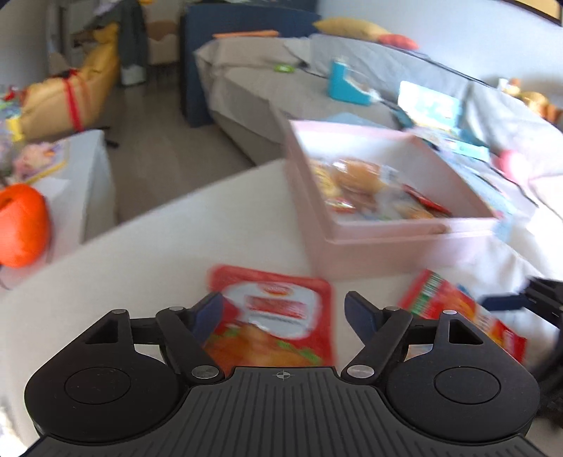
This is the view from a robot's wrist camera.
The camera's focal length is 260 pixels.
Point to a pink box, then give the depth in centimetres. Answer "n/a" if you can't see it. 405,243, 20.1 cm
